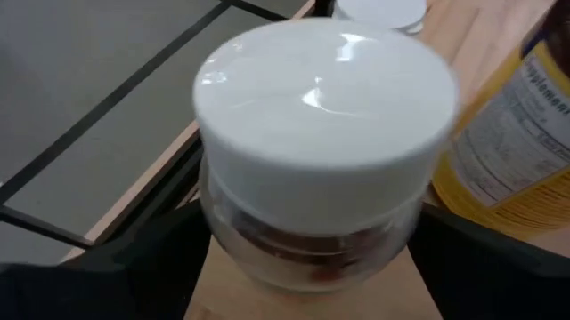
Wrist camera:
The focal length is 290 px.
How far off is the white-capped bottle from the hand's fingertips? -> The gap is 5.8 centimetres.
